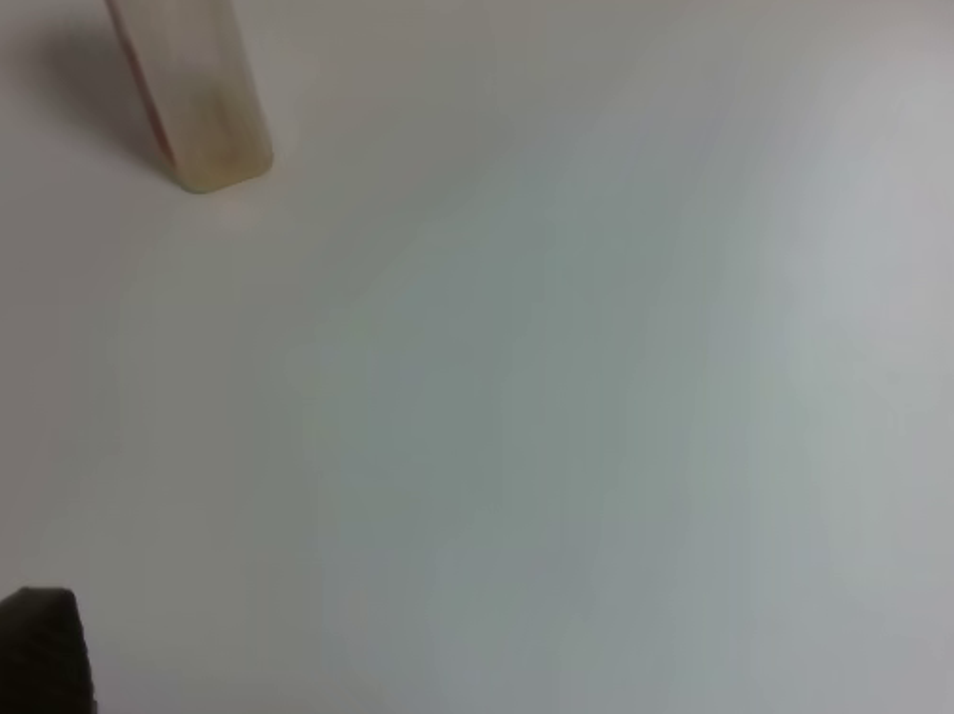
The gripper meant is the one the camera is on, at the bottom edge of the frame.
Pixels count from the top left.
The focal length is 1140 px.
Distance from the claw tips to the bottle at pixel (176, 73) is estimated at 388 millimeters.
